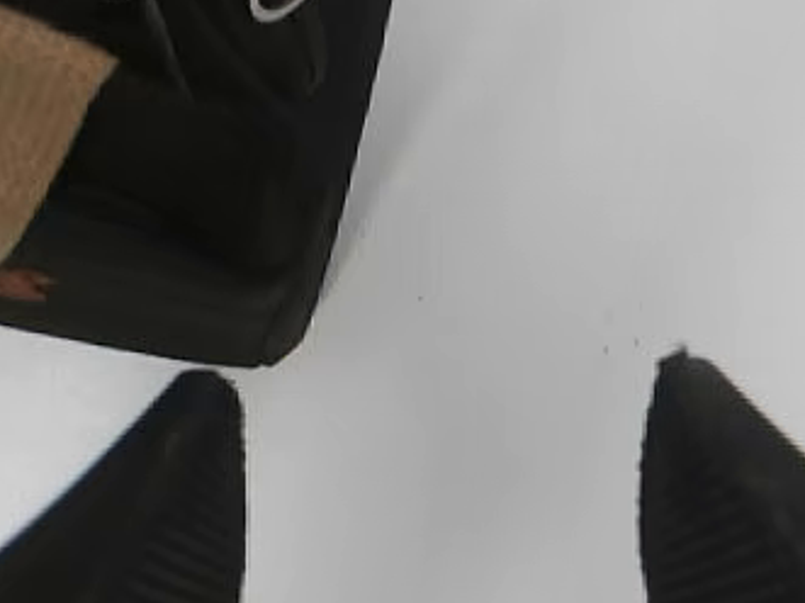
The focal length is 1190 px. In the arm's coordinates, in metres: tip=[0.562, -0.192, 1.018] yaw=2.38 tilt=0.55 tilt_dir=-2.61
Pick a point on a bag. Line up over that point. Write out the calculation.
Bag: pixel (15, 44)
Where the gripper would land: (301, 380)
Error right in the image ≈ -0.050 m
Error up in the image ≈ 0.052 m
Image right, in the arm's axes = (cos(yaw), sin(yaw)) = (cos(2.38), sin(2.38)) = (-0.724, 0.690)
Image up, in the arm's axes = (-sin(yaw), cos(yaw)) = (-0.690, -0.724)
Move = error right × image right + error up × image up = -0.050 × (-0.724, 0.690) + 0.052 × (-0.690, -0.724) = (0.000, -0.072) m
New position = tip + move = (0.562, -0.192) + (0.000, -0.072) = (0.562, -0.264) m
Length of the move = √(0.000² + (-0.072)²) = 0.072 m
Already lined up (within 0.02 m)? 0.072 ≥ 0.02, so no
